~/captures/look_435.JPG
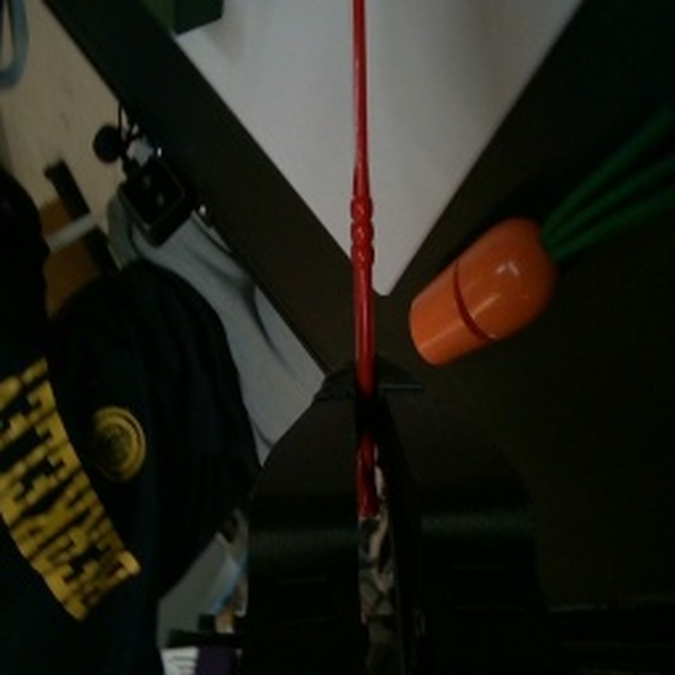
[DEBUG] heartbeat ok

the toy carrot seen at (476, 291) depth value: 0.202 meters.
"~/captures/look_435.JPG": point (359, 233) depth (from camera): 0.115 meters.
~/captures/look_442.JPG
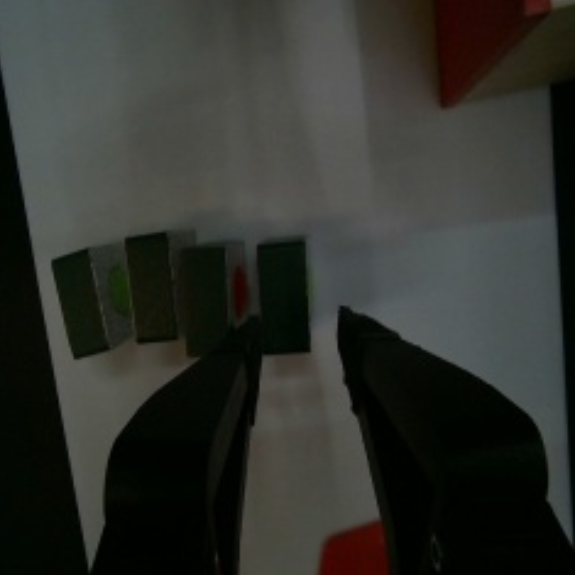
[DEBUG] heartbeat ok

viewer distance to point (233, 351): 0.112 meters.
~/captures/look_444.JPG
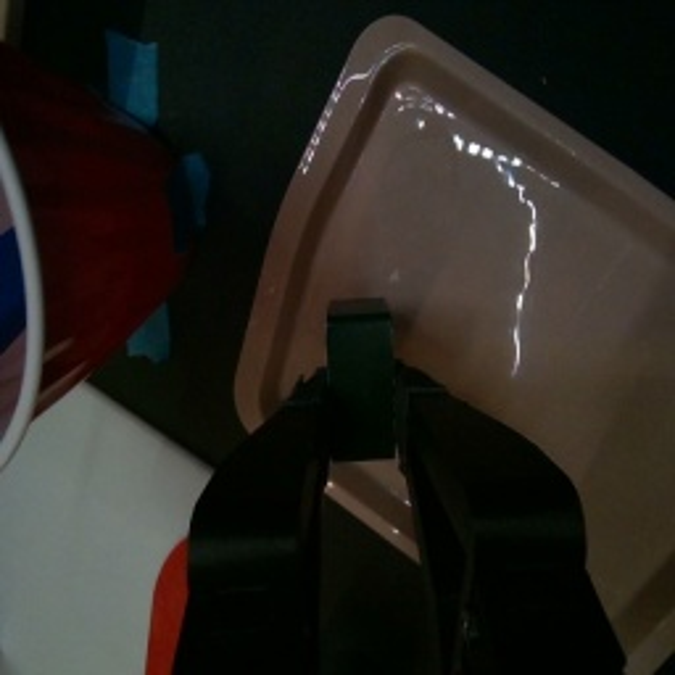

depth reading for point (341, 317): 0.133 meters.
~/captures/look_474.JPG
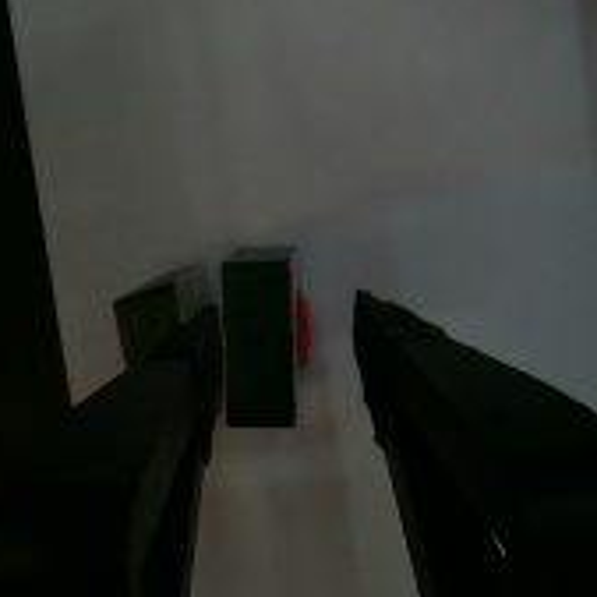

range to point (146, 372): 0.104 meters.
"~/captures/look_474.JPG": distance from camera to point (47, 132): 0.185 meters.
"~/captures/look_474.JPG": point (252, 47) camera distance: 0.177 meters.
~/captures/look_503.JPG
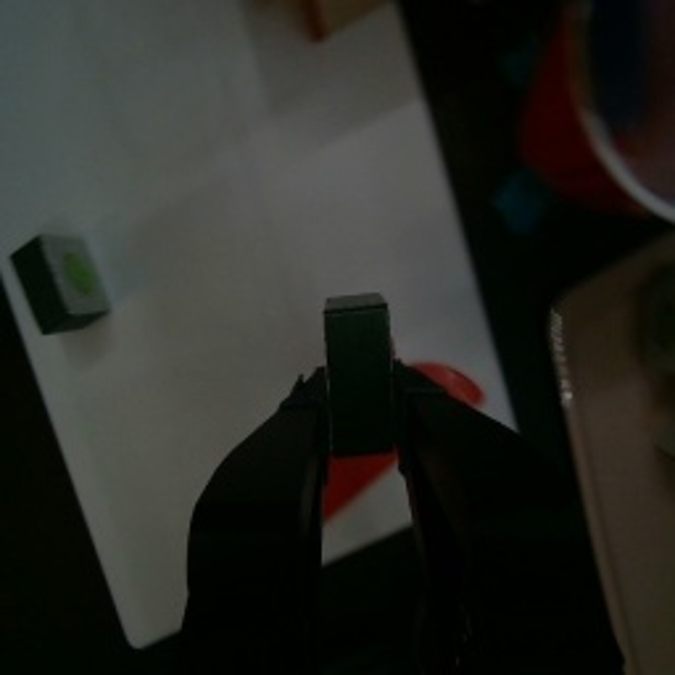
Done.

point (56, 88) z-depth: 0.260 meters.
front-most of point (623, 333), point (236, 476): Point (236, 476).
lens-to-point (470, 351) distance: 0.251 meters.
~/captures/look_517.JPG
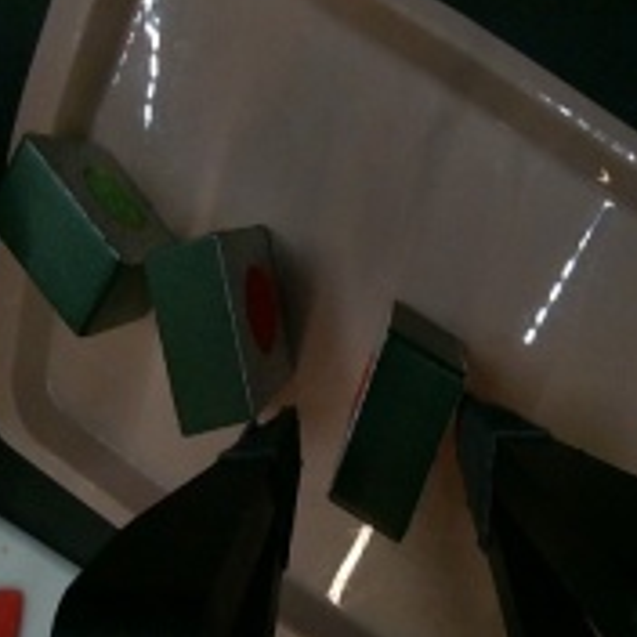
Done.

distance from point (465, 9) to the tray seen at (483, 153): 0.027 meters.
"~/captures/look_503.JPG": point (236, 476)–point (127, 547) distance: 0.248 meters.
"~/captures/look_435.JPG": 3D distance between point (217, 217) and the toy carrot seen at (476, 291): 0.245 meters.
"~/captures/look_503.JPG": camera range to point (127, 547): 0.279 meters.
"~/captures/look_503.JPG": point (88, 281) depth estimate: 0.259 meters.
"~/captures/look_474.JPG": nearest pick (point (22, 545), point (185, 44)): Point (22, 545).
